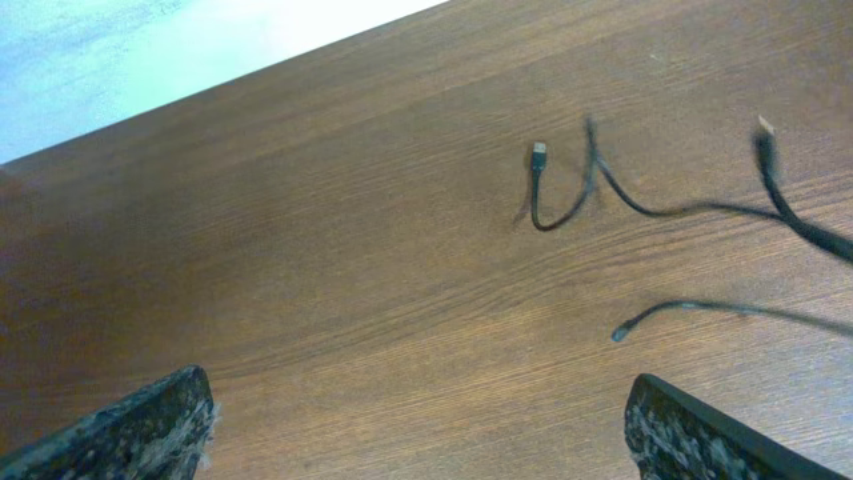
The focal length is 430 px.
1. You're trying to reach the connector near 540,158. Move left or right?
Right
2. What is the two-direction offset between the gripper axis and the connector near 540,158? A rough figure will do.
12cm right and 5cm down
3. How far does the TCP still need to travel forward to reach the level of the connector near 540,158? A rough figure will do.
39cm
